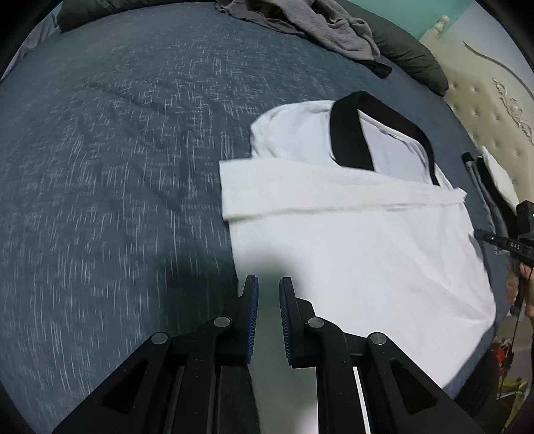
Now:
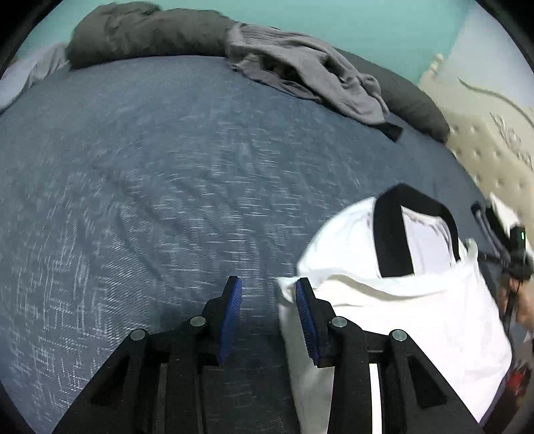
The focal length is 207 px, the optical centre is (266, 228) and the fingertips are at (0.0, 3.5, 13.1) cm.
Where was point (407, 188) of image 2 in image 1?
[367, 95]
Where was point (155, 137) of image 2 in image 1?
[144, 60]
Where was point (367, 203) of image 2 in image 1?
[325, 102]
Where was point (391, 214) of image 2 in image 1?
[349, 112]
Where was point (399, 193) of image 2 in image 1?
[356, 97]
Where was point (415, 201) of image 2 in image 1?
[377, 110]
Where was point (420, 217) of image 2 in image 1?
[390, 131]
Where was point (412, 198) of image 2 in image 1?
[373, 106]
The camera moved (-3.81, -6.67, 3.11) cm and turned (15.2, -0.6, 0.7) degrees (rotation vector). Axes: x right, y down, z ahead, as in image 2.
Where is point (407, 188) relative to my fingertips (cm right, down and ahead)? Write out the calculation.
In image 1: (367, 95)
Lens distortion: large, but it mostly cancels out here
Without the rotation = (367, 95) rotated by (-15.2, 0.6, -0.7) degrees = (356, 161)
Disparity in x = 356 - 407 = -51 px
Pixels from centre = 356 - 266 = 90 px
Depth = (focal length × move right - pixels from centre × move ahead) / disparity = (207 × (-3.81) - 90 × 3.11) / (-51) = (-788.67 - 279.9) / (-51) = -1068.57 / (-51) = 21.0 cm
Right of the camera ≈ 17.5 cm
Down from the camera ≈ -5.0 cm
From the fingertips = (right, down, depth) - fingertips = (17.5, -5.0, 21.0) - (0.0, 3.5, 13.1) = (17.5, -8.5, 7.9) cm
Between the fingers? no
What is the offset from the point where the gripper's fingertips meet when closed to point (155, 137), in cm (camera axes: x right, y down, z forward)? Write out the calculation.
In image 1: (144, 60)
Lens distortion: too large to triangulate
Depth ≈ 18.6 cm
Right of the camera ≈ -12.2 cm
Down from the camera ≈ -10.0 cm
From the fingertips = (right, down, depth) - fingertips = (-12.2, -10.0, 18.6) - (0.0, 3.5, 13.1) = (-12.2, -13.5, 5.5) cm
Between the fingers? no
